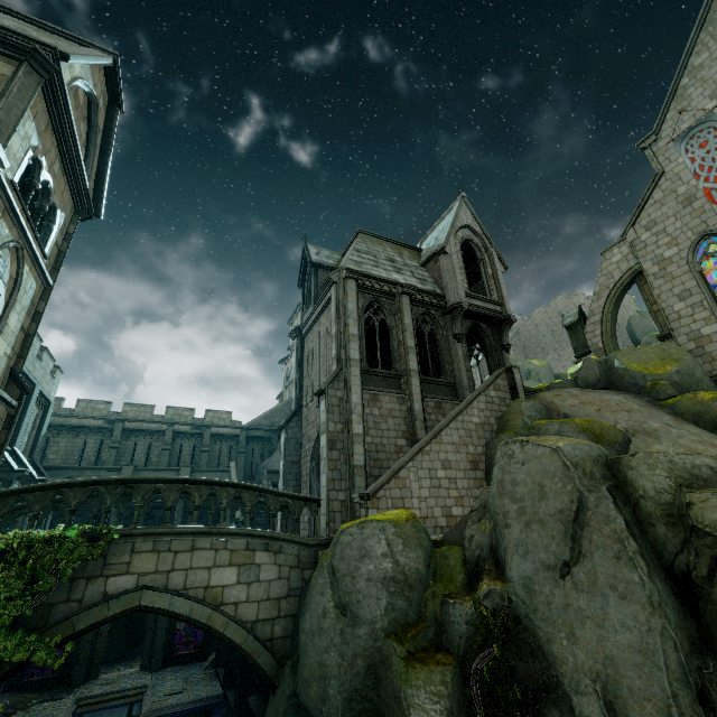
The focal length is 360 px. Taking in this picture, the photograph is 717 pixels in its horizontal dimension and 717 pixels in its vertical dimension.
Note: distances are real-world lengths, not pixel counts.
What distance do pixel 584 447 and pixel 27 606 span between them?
1167 cm

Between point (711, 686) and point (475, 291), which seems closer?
point (711, 686)

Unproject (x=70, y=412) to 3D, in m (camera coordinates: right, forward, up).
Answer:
(-21.32, 26.50, -4.02)

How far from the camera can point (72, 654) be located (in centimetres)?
1884

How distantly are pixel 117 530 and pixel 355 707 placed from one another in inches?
253

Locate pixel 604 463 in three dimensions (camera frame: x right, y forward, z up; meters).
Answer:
(4.97, 7.25, -2.12)

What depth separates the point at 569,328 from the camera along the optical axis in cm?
2319

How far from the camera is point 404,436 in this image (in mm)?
16469

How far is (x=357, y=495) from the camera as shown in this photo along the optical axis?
39.1 feet

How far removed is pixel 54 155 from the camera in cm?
1215

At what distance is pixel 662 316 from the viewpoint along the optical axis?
62.8ft

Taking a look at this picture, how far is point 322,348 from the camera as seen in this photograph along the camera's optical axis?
20.3 m

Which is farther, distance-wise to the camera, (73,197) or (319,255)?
(319,255)

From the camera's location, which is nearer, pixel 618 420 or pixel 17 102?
pixel 17 102

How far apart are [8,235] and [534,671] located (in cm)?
1645

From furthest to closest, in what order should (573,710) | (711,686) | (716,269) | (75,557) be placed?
(716,269)
(75,557)
(573,710)
(711,686)

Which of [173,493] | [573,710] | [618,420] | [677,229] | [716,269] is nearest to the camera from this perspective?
[573,710]

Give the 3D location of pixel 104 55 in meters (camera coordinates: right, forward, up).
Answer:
(-9.43, 13.33, 11.27)

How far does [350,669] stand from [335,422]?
8.68 metres

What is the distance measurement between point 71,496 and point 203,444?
2220 cm

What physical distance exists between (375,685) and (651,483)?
21.6ft

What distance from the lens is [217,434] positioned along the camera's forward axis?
99.8 feet

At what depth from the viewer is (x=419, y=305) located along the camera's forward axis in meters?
20.6
